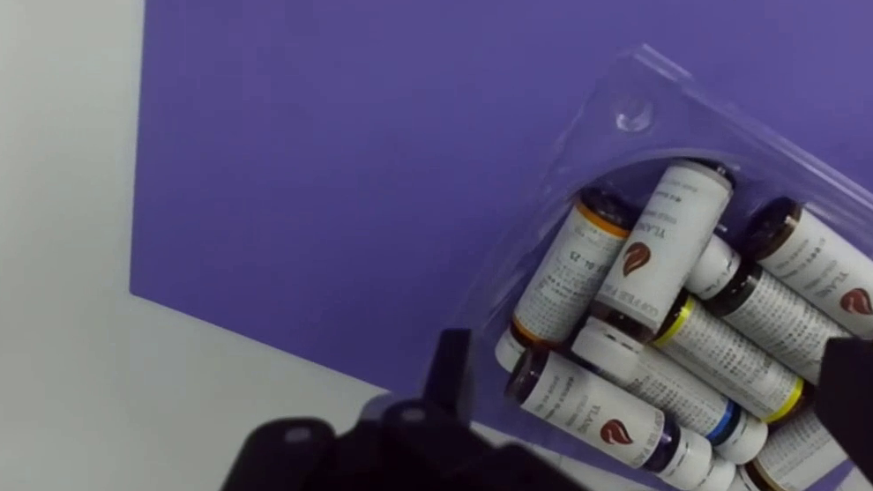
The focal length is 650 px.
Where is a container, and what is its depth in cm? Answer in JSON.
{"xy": [652, 119], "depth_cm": 23.2}
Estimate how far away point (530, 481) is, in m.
0.09
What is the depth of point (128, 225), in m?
0.28
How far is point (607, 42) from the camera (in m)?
0.22
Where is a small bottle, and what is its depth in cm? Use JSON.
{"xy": [746, 298], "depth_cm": 22.5}
